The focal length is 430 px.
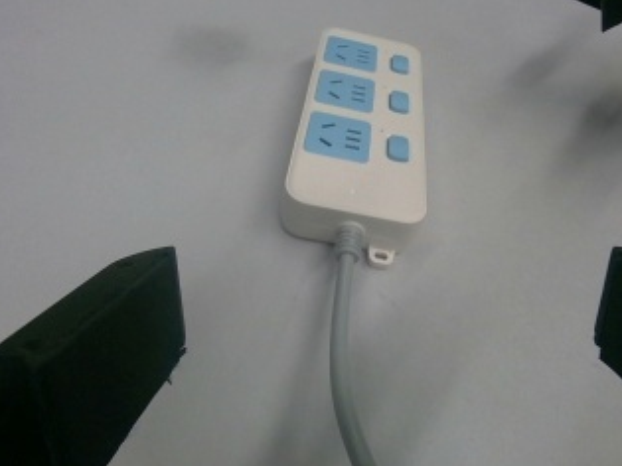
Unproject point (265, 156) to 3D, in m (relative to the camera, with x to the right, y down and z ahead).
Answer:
(-0.026, -0.045, 0.257)

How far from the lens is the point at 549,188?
268mm

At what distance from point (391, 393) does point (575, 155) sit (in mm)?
230

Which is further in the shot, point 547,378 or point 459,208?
point 459,208

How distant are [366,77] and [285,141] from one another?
0.064 meters

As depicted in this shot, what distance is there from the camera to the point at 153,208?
22.7 cm

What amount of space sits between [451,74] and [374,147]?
15.6 cm

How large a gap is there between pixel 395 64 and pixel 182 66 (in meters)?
0.145

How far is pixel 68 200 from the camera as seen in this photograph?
0.741 ft

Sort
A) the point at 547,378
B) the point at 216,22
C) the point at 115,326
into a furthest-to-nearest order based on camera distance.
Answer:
the point at 216,22
the point at 547,378
the point at 115,326

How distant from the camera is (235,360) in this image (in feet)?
0.605

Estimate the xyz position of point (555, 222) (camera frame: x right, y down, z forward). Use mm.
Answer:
(151, -7, 251)

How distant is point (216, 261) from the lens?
0.212 m

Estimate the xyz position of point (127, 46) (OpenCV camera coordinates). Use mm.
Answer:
(-126, -129, 307)

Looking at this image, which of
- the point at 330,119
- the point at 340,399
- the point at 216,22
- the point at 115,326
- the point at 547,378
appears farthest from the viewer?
the point at 216,22

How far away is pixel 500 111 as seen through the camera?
313 millimetres

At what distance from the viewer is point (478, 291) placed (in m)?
0.216

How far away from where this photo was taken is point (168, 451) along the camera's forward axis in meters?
0.163

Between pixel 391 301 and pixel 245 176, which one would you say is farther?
pixel 245 176

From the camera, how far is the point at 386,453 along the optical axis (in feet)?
0.549

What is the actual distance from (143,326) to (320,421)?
117 millimetres

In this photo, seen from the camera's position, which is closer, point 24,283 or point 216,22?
point 24,283

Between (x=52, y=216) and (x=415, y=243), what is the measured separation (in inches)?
7.21
